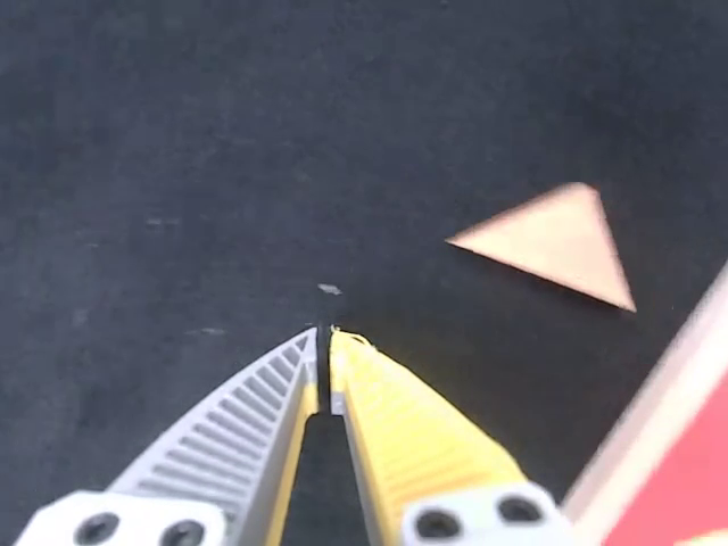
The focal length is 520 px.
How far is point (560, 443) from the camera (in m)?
0.139
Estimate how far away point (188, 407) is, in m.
0.132
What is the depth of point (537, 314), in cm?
13.4
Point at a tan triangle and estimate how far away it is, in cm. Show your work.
Location: (556, 245)
Edge pixels: (541, 277), (576, 183)
Apparent size = √((576 - 541)² + (277 - 183)²) = 100 px
Real size ≈ 2.5 cm
Distance = focal length · real size / apparent size = 520 · 2.5 / 100 = 13.0 cm
